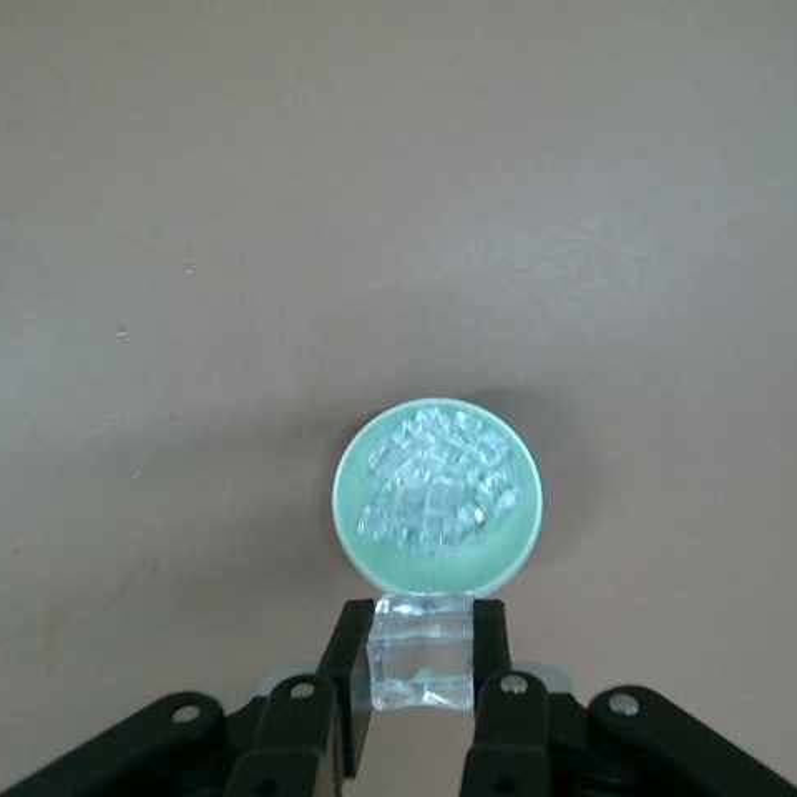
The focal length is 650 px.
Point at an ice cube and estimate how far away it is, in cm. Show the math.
Position in the image: (420, 651)
Endpoints: (420, 596), (420, 706)
Span in pixels = 706 − 596 = 110 px
True span ≈ 2.5 cm
Distance = focal length × true span ÷ span in pixels = 650 × 2.5 ÷ 110 = 14.8 cm
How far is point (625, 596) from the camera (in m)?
0.467
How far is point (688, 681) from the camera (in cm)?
47.4
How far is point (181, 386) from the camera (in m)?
0.455
